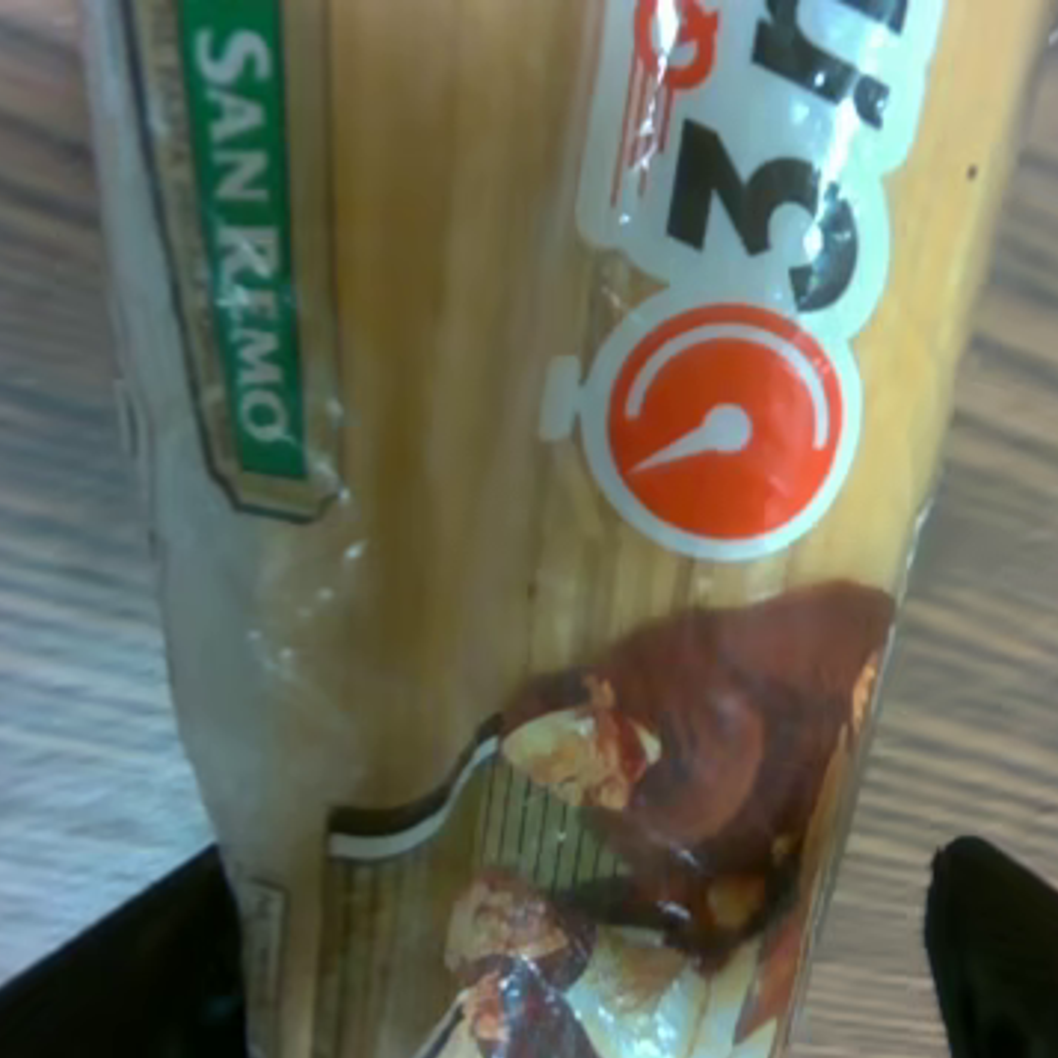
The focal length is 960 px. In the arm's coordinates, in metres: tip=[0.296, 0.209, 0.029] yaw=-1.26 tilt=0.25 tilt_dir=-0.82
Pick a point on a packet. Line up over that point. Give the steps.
Packet: pixel (546, 250)
Spot straight below the gripper: (611, 882)
Offset right in the image: about -0.008 m
Offset up in the image: about 0.061 m
Image right, in the arm's axes = (cos(yaw), sin(yaw)) = (cos(-1.26), sin(-1.26)) = (0.306, -0.952)
Image up, in the arm's axes = (-sin(yaw), cos(yaw)) = (0.952, 0.306)
Move = offset right * image right + offset up * image up = -0.008 * (0.306, -0.952) + 0.061 * (0.952, 0.306) = (0.056, 0.026) m
Target = tip + move = (0.296, 0.209) + (0.056, 0.026) = (0.352, 0.235) m
Distance to move = sqrt(0.056^2 + 0.026^2) = 0.062 m
Already lined up (within 0.02 m)? 0.062 >= 0.02, so no
